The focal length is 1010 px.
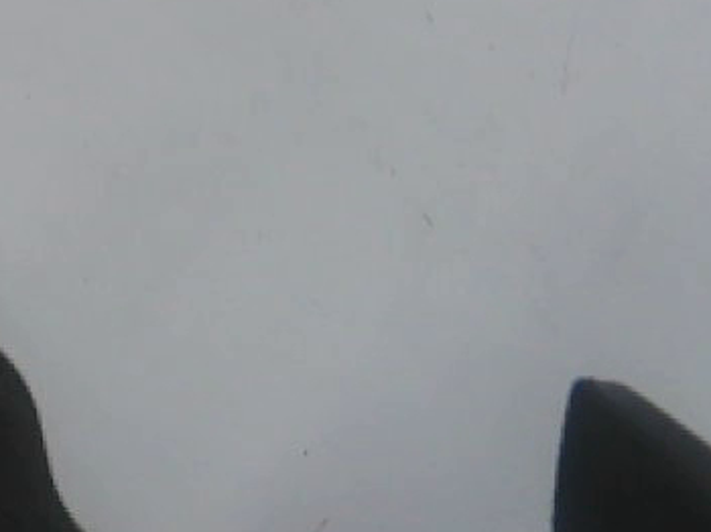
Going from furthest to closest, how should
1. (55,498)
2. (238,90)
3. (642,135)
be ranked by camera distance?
(642,135) → (238,90) → (55,498)

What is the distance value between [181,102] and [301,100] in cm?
4.5

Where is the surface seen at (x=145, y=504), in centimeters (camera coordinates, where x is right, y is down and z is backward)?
(-7.2, 8.1, -34.9)

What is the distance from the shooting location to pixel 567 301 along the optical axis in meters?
0.393

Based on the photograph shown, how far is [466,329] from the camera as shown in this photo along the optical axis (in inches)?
15.08

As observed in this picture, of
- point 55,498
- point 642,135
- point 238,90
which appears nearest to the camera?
point 55,498

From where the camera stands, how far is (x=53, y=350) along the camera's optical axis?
349 mm

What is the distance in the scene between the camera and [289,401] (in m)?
0.365

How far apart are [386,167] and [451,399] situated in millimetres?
89

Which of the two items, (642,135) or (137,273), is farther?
(642,135)

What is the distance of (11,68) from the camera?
35.8 centimetres

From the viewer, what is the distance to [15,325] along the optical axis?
1.140 ft

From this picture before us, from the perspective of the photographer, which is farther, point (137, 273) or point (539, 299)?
point (539, 299)

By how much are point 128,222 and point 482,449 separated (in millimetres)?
152

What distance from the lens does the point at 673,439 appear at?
106 mm

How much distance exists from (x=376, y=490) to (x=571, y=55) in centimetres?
18.6

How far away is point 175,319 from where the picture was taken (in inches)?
14.16

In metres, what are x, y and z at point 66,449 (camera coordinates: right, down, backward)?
(-0.099, 0.063, -0.347)

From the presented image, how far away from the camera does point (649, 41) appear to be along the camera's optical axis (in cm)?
41.7

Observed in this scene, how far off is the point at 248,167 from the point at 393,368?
9.1 cm

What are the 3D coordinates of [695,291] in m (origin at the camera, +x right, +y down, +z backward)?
(0.130, 0.009, -0.406)

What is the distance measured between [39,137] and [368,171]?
0.122 m
